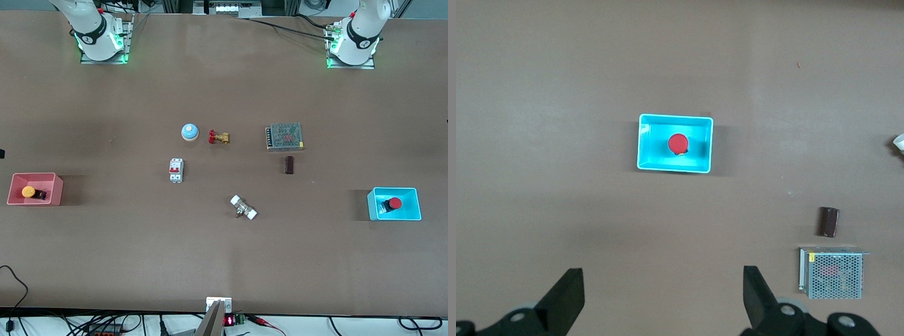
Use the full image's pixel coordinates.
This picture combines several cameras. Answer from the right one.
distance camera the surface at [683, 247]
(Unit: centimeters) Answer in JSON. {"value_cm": 61.7}
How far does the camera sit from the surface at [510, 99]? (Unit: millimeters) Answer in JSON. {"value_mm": 608}
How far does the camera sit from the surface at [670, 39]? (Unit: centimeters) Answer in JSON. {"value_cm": 58.4}
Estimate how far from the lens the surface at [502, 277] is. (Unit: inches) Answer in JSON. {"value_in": 25.2}
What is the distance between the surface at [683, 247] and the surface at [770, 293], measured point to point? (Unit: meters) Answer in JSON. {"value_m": 0.513}
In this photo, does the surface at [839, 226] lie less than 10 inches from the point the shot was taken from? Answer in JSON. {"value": false}
